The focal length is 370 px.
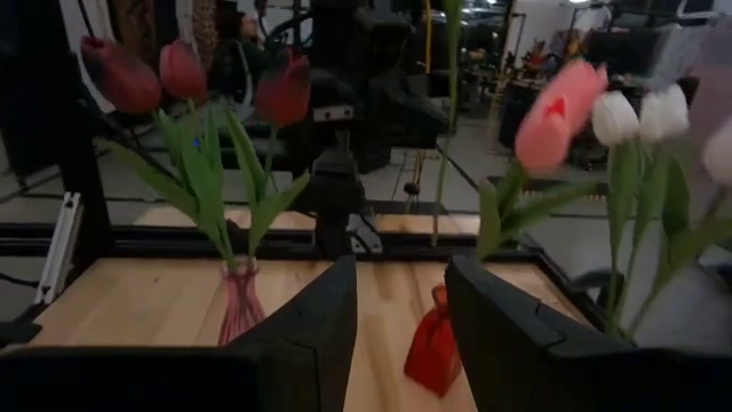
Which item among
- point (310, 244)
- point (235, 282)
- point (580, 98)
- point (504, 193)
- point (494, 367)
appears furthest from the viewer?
point (310, 244)

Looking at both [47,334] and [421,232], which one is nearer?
[47,334]

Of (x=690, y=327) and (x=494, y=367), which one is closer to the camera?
(x=494, y=367)

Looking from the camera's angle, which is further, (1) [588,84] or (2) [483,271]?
(1) [588,84]

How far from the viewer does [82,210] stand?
0.528 meters

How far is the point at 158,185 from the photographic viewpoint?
0.826ft

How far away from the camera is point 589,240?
8.479 feet

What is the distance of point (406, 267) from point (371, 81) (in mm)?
357

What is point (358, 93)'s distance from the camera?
1.093ft

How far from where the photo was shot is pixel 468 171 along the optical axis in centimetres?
376.2

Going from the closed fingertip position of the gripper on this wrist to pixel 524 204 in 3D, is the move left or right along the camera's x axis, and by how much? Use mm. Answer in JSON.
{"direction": "right", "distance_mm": 105}

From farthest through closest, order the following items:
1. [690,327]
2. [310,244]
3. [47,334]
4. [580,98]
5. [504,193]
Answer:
[690,327]
[310,244]
[47,334]
[504,193]
[580,98]

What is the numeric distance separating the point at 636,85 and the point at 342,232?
4.651 m

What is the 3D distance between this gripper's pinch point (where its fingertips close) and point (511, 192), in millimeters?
181

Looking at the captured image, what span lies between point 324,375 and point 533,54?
5.628 meters

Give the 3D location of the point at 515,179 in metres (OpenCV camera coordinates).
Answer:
(0.101, -0.020, 0.256)

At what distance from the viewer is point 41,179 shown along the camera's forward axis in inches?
113.03

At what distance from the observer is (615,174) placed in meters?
0.334

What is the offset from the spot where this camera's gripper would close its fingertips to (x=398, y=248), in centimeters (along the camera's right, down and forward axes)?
(4.0, 5.2, 52.3)

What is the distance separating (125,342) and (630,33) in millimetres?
4963

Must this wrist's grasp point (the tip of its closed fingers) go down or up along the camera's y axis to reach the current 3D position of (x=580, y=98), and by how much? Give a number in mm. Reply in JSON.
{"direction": "up", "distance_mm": 82}

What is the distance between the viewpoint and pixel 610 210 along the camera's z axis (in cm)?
34.3

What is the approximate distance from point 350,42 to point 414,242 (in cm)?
39.1

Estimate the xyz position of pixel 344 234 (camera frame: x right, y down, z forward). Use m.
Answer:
(-0.039, 0.043, 0.605)

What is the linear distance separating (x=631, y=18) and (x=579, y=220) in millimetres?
3221

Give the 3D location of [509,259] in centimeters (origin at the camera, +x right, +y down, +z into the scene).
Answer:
(24.6, 9.0, 64.9)

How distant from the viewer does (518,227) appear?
0.276m
